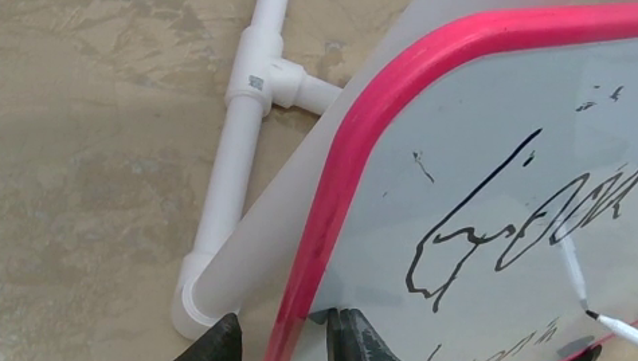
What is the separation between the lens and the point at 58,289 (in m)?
0.33

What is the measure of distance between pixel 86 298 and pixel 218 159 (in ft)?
0.41

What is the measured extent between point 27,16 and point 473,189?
37.7 cm

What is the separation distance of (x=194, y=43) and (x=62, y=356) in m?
0.25

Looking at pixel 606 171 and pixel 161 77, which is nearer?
pixel 606 171

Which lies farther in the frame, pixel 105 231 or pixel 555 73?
pixel 105 231

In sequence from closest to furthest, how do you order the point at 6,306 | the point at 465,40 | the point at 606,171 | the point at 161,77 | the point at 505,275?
1. the point at 465,40
2. the point at 606,171
3. the point at 505,275
4. the point at 6,306
5. the point at 161,77

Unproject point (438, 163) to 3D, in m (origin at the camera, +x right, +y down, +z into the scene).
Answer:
(0.025, -0.004, 0.122)

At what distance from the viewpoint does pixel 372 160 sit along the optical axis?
109 millimetres

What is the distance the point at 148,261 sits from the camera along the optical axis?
0.36 metres

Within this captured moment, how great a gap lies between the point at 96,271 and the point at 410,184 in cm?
27.3

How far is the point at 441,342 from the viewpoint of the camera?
0.21m

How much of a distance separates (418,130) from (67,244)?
293 mm

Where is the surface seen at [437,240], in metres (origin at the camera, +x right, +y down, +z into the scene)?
(0.031, 0.016, 0.148)

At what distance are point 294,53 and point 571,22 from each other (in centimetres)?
39.3

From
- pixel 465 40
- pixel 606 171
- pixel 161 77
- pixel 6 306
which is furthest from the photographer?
pixel 161 77

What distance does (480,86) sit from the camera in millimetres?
109

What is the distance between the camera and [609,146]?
0.521 feet

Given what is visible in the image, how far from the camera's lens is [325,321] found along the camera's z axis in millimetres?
149

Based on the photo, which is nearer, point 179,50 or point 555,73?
point 555,73

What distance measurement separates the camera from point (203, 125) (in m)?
0.42

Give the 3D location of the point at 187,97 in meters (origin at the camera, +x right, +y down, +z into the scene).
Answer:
(-0.096, -0.060, 0.427)

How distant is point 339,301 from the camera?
0.475ft
